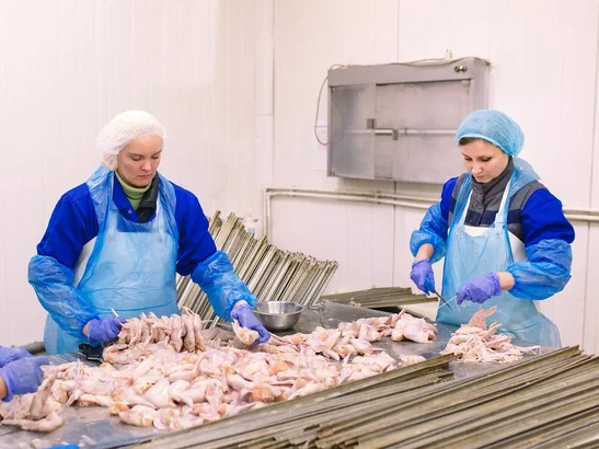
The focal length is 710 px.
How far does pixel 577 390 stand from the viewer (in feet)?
8.35

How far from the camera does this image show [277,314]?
11.9ft

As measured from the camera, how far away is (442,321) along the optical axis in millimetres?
3872

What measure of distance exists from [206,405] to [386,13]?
4.09 meters

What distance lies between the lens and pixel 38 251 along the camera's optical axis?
3.41m

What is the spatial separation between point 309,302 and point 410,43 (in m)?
2.22

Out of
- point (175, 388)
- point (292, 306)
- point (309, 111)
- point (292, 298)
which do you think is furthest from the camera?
point (309, 111)

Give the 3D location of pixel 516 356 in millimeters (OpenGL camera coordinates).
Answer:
(971, -591, -3177)

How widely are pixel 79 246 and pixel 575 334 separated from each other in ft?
10.9

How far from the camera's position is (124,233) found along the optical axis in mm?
3443

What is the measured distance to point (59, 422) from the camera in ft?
7.90

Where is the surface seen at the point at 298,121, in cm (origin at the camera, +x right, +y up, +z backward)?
(-1, 95, -655)

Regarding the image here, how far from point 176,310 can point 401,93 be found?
2.69 m

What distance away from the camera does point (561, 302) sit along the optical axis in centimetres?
487

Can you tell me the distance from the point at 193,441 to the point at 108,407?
0.57 metres

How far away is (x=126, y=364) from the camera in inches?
119

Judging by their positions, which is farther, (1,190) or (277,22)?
(277,22)

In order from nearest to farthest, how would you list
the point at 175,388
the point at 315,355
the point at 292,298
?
1. the point at 175,388
2. the point at 315,355
3. the point at 292,298

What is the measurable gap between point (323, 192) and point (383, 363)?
11.5 feet

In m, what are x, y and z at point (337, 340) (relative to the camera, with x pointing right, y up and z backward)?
(0.18, -0.54, -3.34)

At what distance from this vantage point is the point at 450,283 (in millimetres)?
3836

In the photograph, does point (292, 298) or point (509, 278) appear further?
point (292, 298)

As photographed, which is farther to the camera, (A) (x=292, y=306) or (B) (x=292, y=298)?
(B) (x=292, y=298)
